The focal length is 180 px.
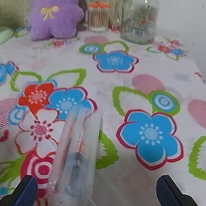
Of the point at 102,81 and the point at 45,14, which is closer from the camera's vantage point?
the point at 102,81

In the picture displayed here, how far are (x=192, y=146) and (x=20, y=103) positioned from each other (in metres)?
0.23

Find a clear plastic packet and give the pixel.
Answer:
[77,153]

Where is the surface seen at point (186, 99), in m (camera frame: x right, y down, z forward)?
(0.128, -0.009, 0.249)

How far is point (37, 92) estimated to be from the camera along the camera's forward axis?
0.25 meters

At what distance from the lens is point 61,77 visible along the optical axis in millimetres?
275

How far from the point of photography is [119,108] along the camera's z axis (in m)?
0.23

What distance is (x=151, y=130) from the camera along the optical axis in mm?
202

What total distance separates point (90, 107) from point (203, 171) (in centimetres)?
15.9

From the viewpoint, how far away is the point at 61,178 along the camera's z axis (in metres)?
0.15

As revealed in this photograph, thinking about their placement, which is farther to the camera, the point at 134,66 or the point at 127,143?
the point at 134,66

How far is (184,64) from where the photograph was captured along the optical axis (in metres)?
0.34

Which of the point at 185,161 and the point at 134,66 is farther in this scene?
the point at 134,66

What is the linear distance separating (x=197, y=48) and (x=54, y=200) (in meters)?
0.59

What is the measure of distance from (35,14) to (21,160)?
35.6cm

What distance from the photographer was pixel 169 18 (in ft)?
1.52

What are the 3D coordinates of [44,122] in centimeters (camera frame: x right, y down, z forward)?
(-7.1, 2.3, 20.5)

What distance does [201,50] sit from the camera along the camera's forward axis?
0.51 m
